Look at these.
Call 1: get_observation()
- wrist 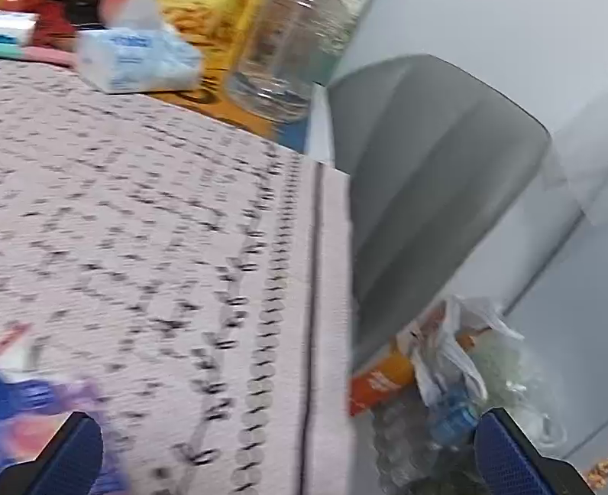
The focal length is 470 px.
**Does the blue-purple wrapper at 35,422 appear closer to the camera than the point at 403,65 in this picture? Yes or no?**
yes

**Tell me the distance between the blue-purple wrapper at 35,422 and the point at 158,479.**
6.2cm

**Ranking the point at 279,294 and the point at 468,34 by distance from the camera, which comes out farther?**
the point at 468,34

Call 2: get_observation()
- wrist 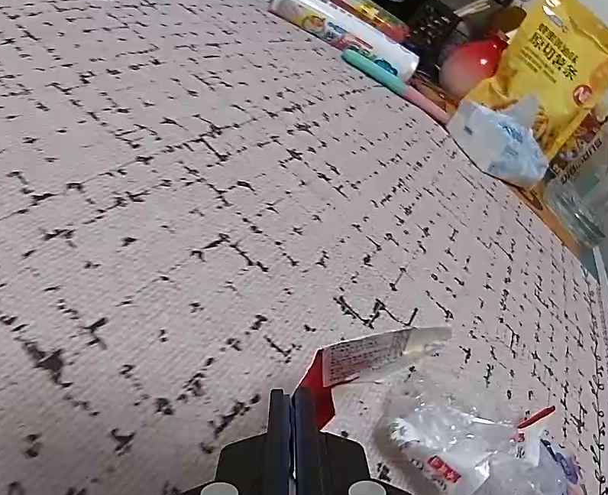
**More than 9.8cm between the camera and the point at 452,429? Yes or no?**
yes

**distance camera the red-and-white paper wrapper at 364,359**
13.5cm

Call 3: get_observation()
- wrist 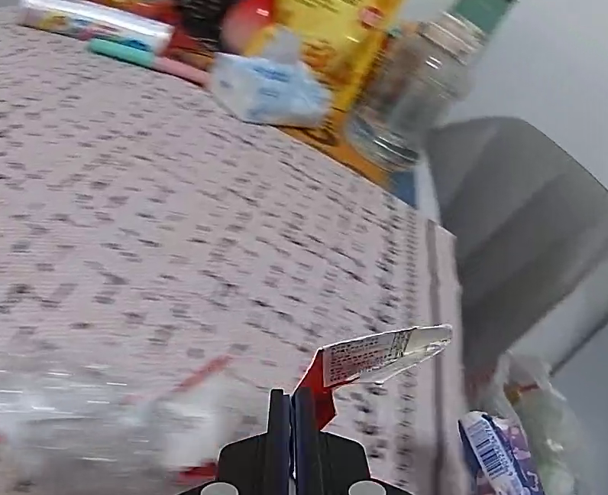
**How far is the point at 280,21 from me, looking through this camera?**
65.2cm

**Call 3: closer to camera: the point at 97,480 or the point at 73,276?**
the point at 97,480

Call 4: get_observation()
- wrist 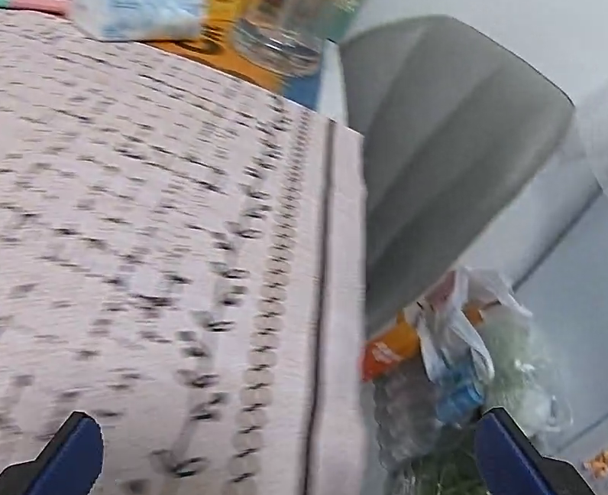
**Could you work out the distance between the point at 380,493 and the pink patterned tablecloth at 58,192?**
104.9cm

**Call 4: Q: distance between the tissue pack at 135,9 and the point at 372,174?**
56.4cm

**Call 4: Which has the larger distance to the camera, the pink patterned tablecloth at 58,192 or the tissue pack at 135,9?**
the tissue pack

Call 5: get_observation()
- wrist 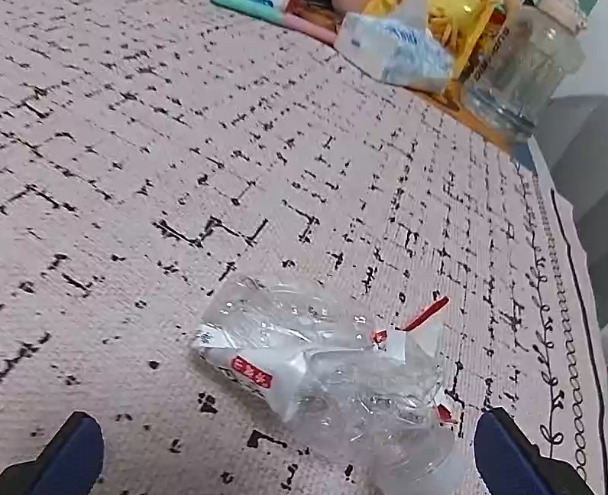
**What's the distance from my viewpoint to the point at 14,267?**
16.0cm

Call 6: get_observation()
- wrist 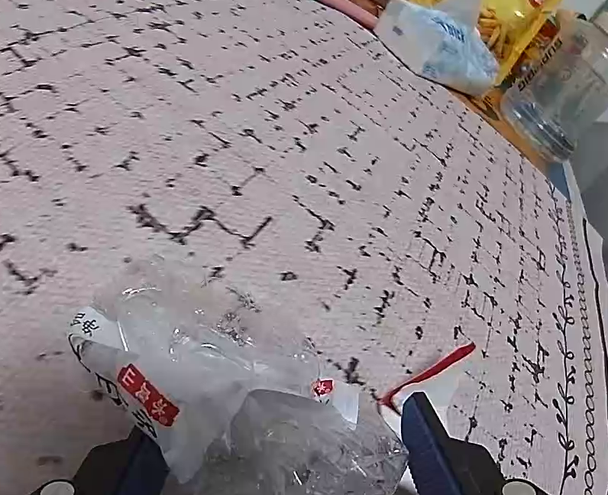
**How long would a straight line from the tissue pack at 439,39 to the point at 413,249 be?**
29.0cm

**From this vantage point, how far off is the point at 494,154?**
42.9cm

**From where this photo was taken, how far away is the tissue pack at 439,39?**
42.5cm

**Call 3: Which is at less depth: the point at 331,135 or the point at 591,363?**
the point at 331,135

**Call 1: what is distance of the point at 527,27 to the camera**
86.2cm

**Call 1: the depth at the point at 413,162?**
86.5cm

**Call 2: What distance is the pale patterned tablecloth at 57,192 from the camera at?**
18.8cm

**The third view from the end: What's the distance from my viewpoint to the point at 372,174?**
87.8cm

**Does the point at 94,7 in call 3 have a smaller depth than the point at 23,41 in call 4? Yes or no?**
no

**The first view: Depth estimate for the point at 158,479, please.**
18.5cm

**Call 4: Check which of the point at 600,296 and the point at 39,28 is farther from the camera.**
the point at 600,296

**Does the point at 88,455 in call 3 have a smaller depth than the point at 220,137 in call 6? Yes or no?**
yes

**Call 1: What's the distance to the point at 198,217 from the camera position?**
35.7cm

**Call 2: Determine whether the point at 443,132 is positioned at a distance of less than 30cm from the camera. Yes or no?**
no

